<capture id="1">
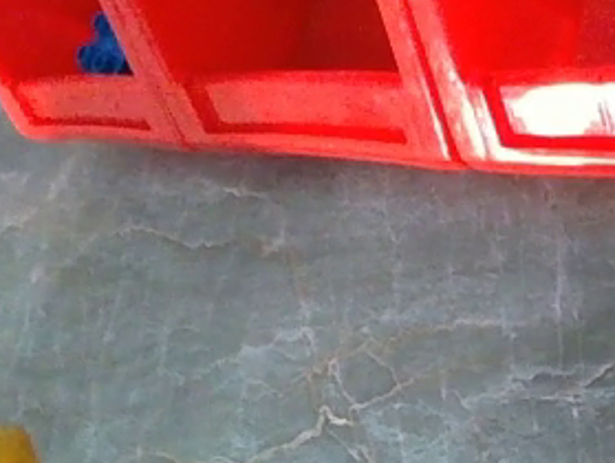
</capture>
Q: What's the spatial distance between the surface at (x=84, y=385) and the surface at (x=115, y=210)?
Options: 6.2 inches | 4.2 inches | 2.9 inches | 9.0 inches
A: 2.9 inches
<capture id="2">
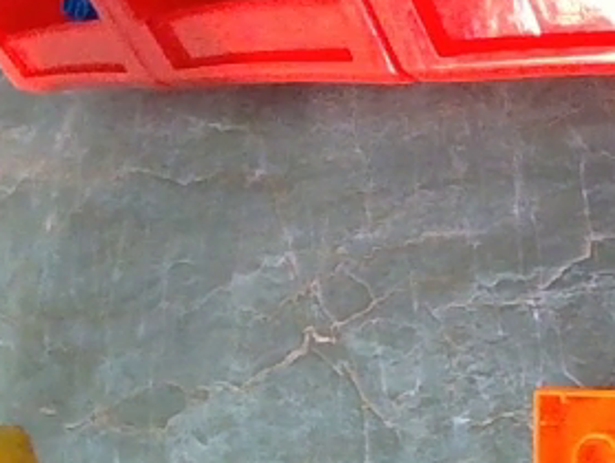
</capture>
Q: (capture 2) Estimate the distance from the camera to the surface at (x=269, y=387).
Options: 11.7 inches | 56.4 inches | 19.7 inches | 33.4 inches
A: 11.7 inches
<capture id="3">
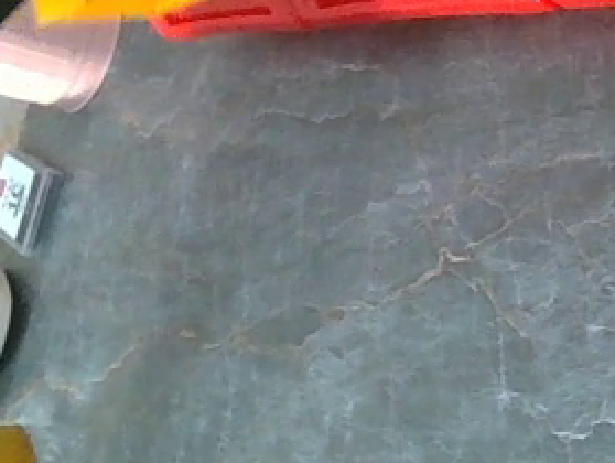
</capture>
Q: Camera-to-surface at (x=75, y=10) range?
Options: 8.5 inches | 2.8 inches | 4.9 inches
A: 8.5 inches
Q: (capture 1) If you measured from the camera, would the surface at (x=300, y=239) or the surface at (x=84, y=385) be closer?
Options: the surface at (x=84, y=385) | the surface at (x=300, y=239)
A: the surface at (x=300, y=239)
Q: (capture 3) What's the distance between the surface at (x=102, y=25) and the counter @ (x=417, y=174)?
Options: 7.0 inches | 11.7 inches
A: 11.7 inches
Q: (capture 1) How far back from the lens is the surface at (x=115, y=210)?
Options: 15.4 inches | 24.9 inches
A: 15.4 inches
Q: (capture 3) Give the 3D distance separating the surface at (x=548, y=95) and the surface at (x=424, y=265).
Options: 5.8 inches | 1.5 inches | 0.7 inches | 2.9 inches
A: 2.9 inches
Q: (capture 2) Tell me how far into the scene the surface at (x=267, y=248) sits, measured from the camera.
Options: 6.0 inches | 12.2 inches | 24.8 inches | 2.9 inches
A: 12.2 inches
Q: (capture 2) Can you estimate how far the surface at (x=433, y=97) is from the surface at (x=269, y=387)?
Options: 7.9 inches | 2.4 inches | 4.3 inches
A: 4.3 inches
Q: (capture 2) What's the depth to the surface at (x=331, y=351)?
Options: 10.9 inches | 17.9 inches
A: 10.9 inches
